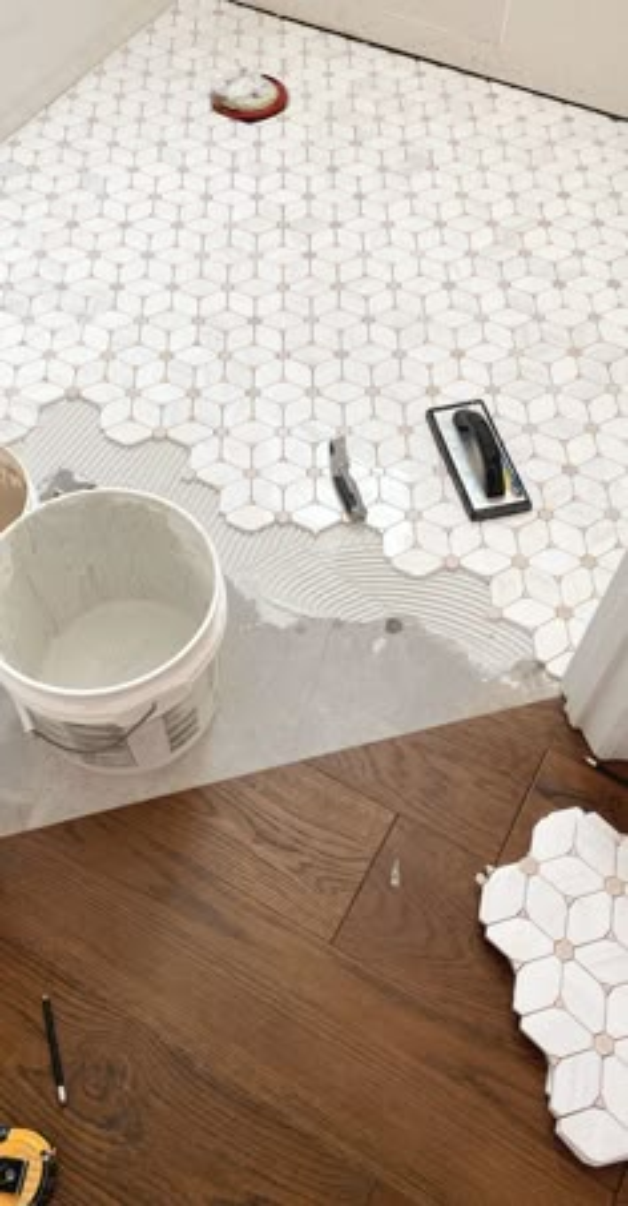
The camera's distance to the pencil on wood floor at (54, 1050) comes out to 1.59 metres.
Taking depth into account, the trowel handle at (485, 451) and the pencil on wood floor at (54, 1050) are 1.06 metres apart.
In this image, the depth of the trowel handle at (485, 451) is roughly 1.98 metres.
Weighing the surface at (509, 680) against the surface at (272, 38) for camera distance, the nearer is the surface at (509, 680).
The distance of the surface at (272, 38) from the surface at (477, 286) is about 0.84 metres.
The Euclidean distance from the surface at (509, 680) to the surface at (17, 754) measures 0.71 metres.
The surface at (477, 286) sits 2.25 metres from the camera.
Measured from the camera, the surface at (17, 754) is 1.79 metres away.
